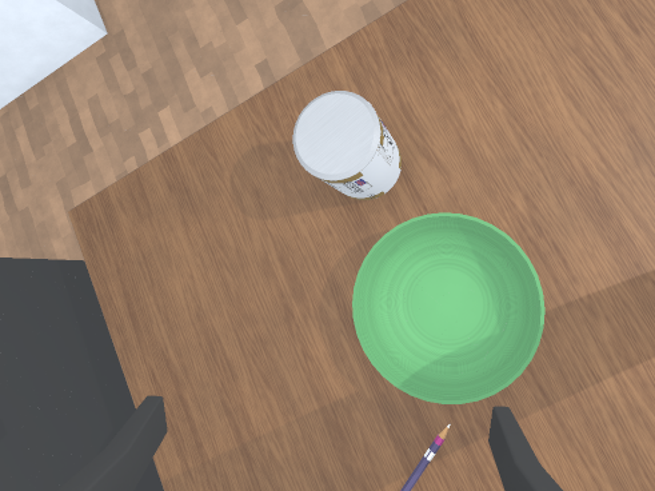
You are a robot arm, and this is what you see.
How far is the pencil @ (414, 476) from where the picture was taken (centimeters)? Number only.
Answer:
43.1
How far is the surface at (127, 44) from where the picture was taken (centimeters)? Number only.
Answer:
158.5
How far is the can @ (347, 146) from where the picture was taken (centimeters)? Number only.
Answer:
36.3
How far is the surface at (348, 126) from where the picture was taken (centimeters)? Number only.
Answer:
36.4
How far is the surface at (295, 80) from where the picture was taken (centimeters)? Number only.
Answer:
50.4
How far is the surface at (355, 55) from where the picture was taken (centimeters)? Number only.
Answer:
48.3
